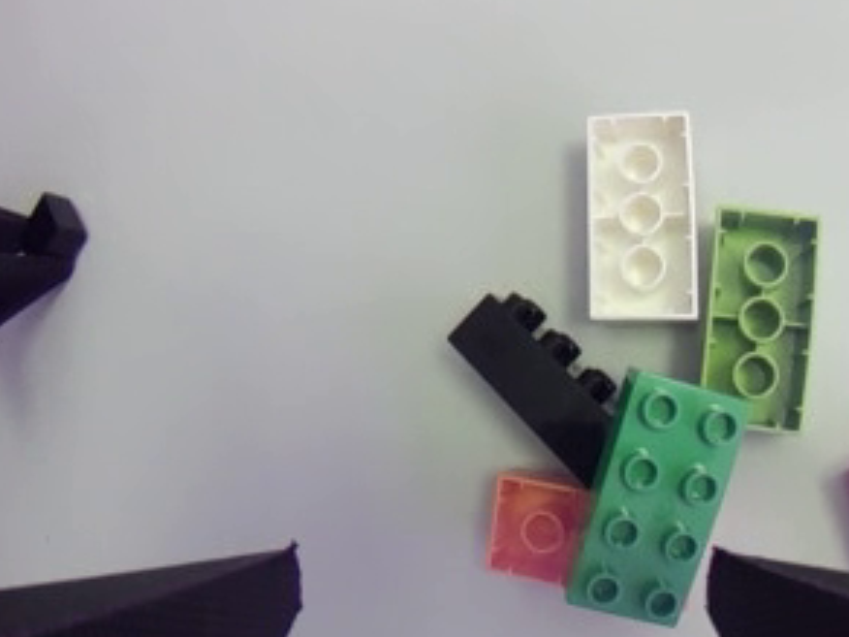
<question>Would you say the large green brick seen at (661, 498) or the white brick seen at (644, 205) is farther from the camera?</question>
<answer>white brick</answer>
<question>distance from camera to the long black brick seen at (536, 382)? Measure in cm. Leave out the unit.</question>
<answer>18.5</answer>
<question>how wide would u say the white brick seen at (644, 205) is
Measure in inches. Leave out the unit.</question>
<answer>1.3</answer>
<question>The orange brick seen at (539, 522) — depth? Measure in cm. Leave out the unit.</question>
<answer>19.8</answer>
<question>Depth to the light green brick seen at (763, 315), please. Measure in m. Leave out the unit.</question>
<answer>0.183</answer>
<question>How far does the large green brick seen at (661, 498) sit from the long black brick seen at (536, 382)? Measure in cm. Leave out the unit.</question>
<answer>4.9</answer>
